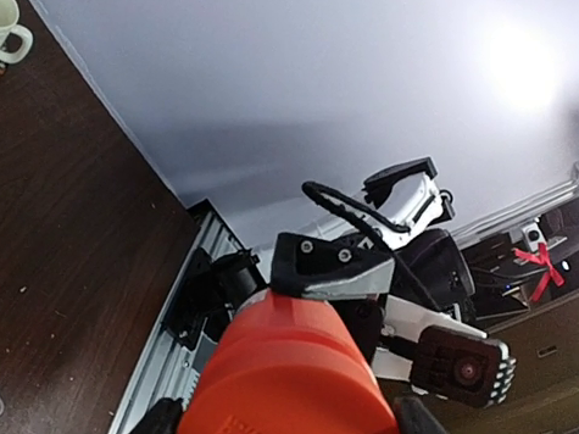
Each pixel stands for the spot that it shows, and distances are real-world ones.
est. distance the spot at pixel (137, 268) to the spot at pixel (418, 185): 17 in
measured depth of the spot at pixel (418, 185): 20 in
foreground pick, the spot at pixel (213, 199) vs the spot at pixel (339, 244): the spot at pixel (339, 244)
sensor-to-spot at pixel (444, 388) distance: 7 in
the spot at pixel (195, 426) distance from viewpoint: 3 in
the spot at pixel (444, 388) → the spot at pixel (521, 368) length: 111 in
